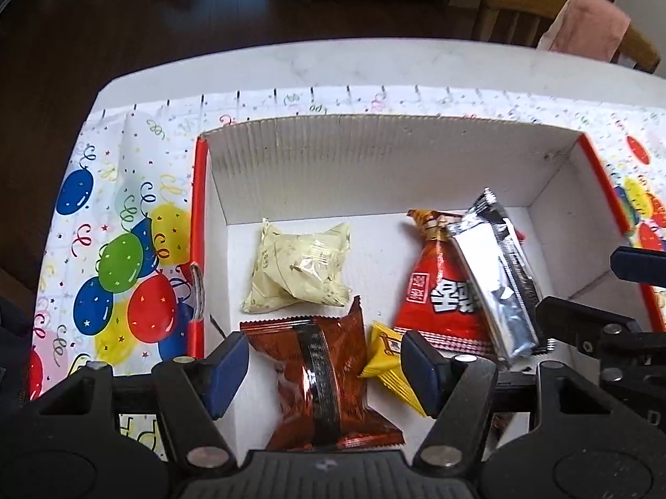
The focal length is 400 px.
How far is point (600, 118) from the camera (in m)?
0.423
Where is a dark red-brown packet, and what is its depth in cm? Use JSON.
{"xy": [319, 354], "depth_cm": 22.8}
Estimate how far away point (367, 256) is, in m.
0.313
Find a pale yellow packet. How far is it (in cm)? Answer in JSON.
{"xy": [295, 266], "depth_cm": 25.3}
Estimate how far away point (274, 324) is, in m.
0.249
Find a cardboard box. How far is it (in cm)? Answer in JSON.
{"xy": [307, 174], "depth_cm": 27.7}
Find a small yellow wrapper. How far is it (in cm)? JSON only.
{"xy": [384, 367], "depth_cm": 23.3}
